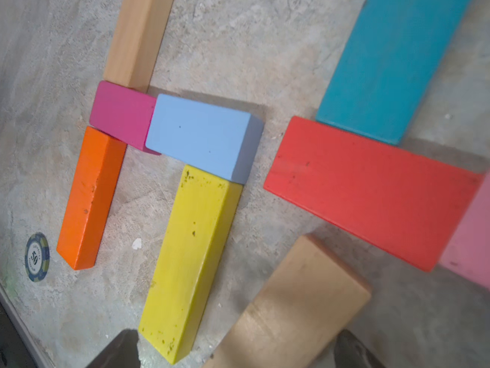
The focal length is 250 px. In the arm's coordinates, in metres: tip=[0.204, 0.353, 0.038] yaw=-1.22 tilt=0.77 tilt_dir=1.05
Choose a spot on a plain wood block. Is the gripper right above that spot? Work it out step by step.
Plain wood block: pixel (313, 294)
Spot straight below the gripper: (249, 329)
Offset right in the image ≈ 0.026 m
Offset up in the image ≈ 0.017 m
Image right, in the arm's axes = (cos(yaw), sin(yaw)) = (cos(-1.22), sin(-1.22)) = (0.344, -0.939)
Image up, in the arm's axes = (-sin(yaw), cos(yaw)) = (0.939, 0.344)
Move = offset right * image right + offset up * image up = 0.026 * (0.344, -0.939) + 0.017 * (0.939, 0.344) = (0.025, -0.019) m
New position = tip + move = (0.204, 0.353) + (0.025, -0.019) = (0.229, 0.334) m
Length of the move = sqrt(0.025^2 + (-0.019)^2) = 0.031 m
Lined up (within 0.02 m)? 0.031 >= 0.02, so no
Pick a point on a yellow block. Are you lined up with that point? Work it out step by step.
Yellow block: pixel (208, 197)
Spot straight below the gripper: (249, 329)
Offset right in the image ≈ -0.020 m
Offset up in the image ≈ 0.052 m
Image right, in the arm's axes = (cos(yaw), sin(yaw)) = (cos(-1.22), sin(-1.22)) = (0.344, -0.939)
Image up, in the arm's axes = (-sin(yaw), cos(yaw)) = (0.939, 0.344)
Move = offset right * image right + offset up * image up = -0.020 * (0.344, -0.939) + 0.052 * (0.939, 0.344) = (0.042, 0.037) m
New position = tip + move = (0.204, 0.353) + (0.042, 0.037) = (0.246, 0.390) m
Length of the move = sqrt(0.042^2 + 0.037^2) = 0.056 m
Lined up (within 0.02 m)? 0.056 >= 0.02, so no
